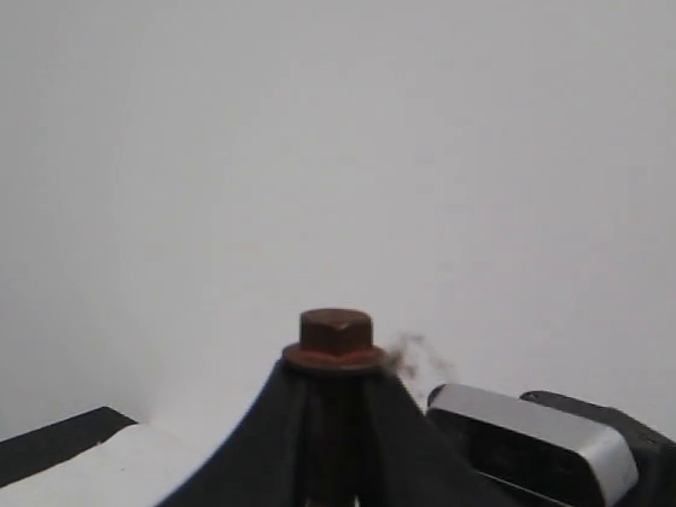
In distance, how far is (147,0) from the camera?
782mm

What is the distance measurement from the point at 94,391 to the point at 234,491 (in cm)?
90.9

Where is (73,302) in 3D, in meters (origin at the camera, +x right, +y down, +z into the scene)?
(-0.398, 0.073, 0.890)

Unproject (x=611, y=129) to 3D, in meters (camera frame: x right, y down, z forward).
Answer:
(0.276, -0.125, 0.612)

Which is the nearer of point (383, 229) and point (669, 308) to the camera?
point (669, 308)

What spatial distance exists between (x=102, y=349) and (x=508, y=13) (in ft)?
2.316

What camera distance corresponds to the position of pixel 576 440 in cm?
21.1

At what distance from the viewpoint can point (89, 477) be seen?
0.689 meters

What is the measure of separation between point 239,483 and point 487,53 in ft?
2.098

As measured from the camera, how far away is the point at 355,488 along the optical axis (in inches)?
4.42

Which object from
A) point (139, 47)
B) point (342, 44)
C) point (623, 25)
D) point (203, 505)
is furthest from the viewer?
point (139, 47)

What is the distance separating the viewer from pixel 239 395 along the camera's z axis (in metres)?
0.818

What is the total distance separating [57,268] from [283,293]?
14.61 inches

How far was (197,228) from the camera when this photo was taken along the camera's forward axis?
0.811 metres

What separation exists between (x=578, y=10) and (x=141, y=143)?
567 millimetres

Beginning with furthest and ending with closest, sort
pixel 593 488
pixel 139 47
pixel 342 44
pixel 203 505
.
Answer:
pixel 139 47, pixel 342 44, pixel 593 488, pixel 203 505

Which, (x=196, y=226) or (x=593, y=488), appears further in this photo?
(x=196, y=226)

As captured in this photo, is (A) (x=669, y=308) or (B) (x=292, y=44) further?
(B) (x=292, y=44)

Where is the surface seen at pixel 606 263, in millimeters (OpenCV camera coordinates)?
(278, 10, 633)

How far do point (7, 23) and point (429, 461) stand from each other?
1.008 metres

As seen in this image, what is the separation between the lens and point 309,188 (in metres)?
0.743

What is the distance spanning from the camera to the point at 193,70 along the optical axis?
2.547ft

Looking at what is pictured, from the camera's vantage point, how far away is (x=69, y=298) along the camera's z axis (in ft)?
2.924
